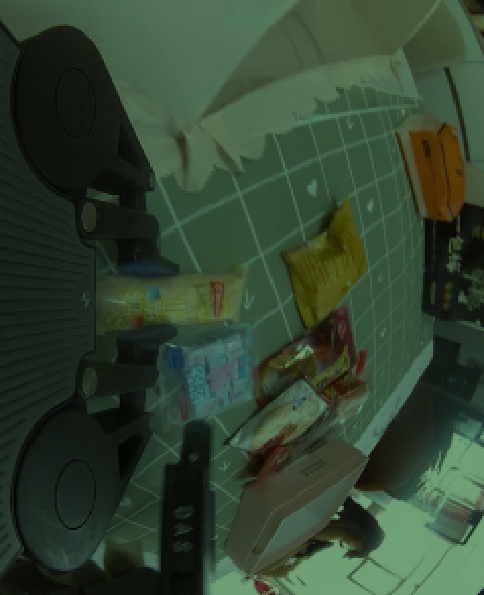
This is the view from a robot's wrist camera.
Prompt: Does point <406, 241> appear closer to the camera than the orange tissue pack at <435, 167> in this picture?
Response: no

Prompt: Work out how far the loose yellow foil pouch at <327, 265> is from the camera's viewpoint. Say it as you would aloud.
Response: two hundred twenty millimetres

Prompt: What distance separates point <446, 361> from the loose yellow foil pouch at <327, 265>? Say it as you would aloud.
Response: two thousand two hundred seventy-one millimetres

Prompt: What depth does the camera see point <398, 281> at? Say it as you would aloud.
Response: three hundred seventy-three millimetres

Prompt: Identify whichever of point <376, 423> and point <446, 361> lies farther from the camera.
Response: point <446, 361>

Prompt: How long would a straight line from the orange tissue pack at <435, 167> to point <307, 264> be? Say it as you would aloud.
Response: two hundred eighty millimetres

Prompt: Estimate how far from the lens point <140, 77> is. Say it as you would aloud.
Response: one hundred eleven millimetres

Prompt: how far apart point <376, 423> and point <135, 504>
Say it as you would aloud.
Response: five hundred nine millimetres

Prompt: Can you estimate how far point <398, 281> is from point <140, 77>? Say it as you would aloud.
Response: four hundred seven millimetres

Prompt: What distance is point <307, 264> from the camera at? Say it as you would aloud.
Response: two hundred eighteen millimetres

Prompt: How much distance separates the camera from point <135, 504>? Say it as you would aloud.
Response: one hundred ninety-nine millimetres

